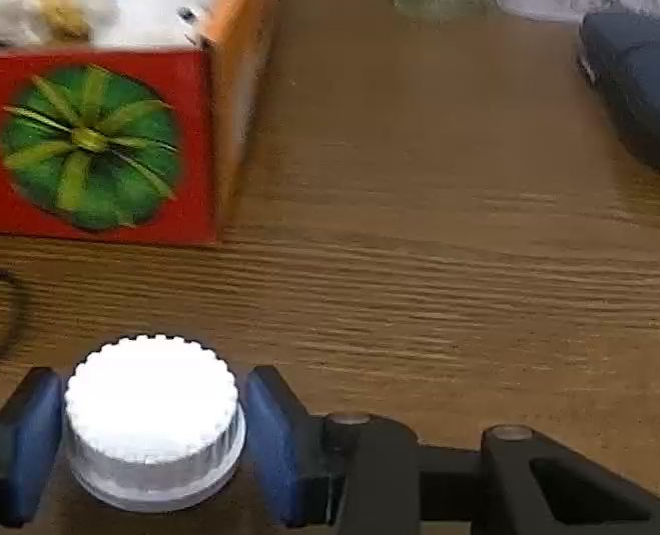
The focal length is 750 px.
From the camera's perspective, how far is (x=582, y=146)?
29.5 centimetres

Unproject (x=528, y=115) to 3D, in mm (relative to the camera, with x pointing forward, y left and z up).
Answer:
(313, -88, 64)

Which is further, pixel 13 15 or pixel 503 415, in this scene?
pixel 13 15

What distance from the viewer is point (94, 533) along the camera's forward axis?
153 millimetres

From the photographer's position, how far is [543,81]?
0.340m

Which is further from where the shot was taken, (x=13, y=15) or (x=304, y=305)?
(x=13, y=15)

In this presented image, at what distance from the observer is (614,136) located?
0.993 ft

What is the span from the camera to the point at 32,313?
207mm

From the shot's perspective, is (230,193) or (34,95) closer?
(34,95)

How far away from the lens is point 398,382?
0.637 feet

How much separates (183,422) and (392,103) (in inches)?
8.61

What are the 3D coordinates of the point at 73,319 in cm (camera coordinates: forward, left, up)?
(20.6, 7.3, -1.6)

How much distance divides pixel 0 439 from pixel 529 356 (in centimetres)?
14.9

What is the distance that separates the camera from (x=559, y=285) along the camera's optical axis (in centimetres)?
22.6

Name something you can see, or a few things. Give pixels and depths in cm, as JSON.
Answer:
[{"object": "white ribbed cap", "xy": [152, 420], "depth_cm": 12.8}]

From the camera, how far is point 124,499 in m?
0.125

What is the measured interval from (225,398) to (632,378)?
123mm

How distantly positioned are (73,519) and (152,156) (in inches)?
4.17
